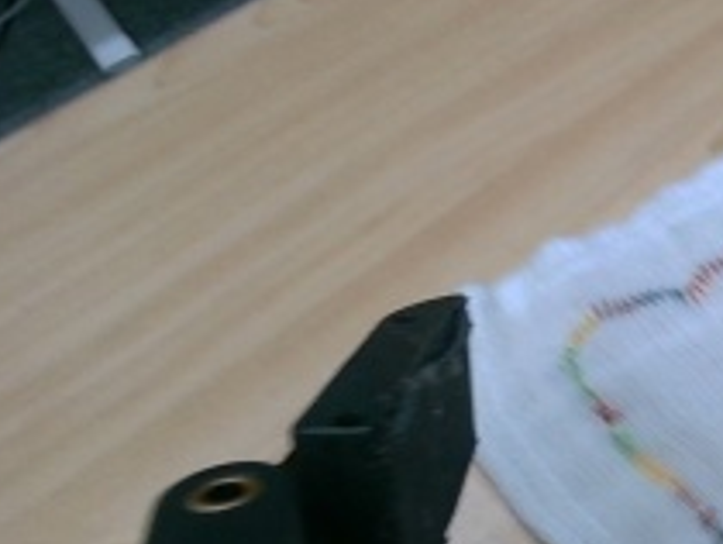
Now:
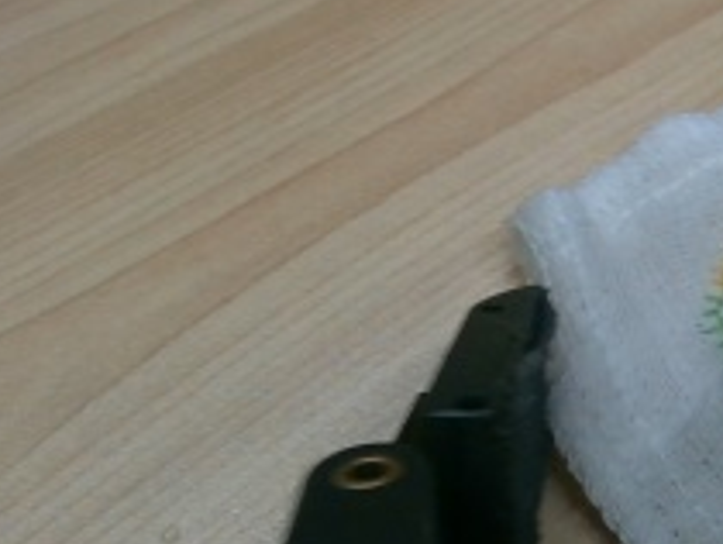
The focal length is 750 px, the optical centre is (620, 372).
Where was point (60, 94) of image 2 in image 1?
[234, 335]
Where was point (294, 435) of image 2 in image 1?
out of view
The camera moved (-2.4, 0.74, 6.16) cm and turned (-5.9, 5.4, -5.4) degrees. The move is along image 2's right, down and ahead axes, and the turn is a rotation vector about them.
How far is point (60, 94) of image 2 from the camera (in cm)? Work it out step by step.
Same point in image 1: (234, 335)
Lens distortion: small
Without the rotation = (234, 335) rotated by (5.9, -5.4, 5.4) degrees = (143, 210)
Shift in y = 210 - 94 = 116 px
Pixels from centre = 210 - 372 = -162 px
Depth = (focal length × move down - pixels from centre × move ahead) / shift = (750 × 0.74 - (-162) × 6.16) / 116 = (555 - (-997.92)) / 116 = 1552.92 / 116 = 13.4 cm
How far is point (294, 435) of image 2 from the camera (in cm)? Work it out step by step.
Same point in image 1: out of view, so can't triangulate
Depth ≈ 10.7 cm
